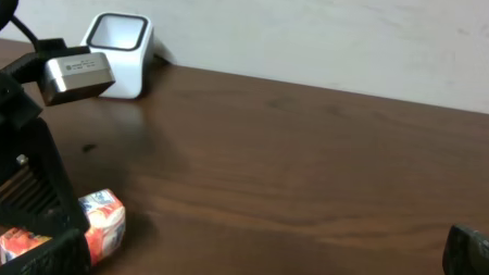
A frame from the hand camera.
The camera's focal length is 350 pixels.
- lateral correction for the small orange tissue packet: left
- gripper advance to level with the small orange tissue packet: 4.7 inches
